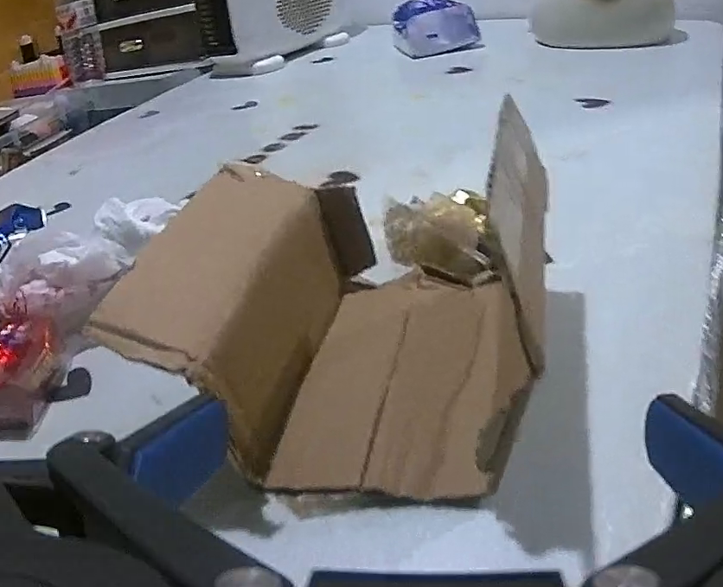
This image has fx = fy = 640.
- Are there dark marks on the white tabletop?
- Yes, there are several dark marks on the white tabletop.
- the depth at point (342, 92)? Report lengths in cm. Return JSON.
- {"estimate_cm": 64.7}
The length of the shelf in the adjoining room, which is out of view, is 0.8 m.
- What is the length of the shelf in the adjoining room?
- The shelf in the adjoining room is 0.8 m long.
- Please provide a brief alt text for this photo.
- A torn, open cardboard box lies on a white table with dark marks, in front of a gripper with blue pads.
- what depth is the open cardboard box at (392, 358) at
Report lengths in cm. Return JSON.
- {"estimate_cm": 24.9}
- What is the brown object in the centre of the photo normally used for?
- It is normally used for packing, storing or shipping goods.
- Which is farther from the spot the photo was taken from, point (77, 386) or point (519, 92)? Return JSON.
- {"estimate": "point (519, 92)"}
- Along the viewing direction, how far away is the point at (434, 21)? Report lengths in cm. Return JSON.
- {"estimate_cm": 71.9}
